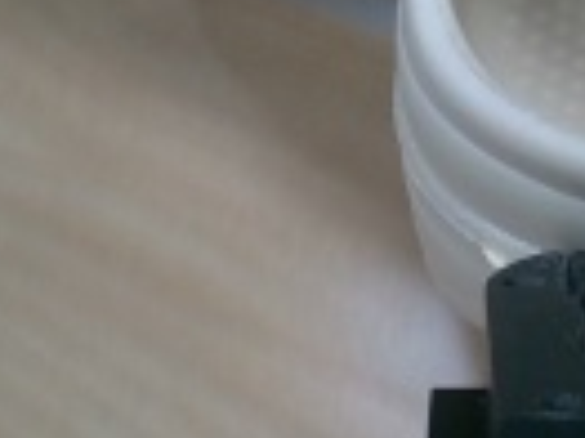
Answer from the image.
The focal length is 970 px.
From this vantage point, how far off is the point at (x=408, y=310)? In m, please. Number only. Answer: 0.167
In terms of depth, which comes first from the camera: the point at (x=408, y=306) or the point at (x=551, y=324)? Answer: point at (x=551, y=324)
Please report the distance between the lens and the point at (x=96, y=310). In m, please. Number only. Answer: 0.187
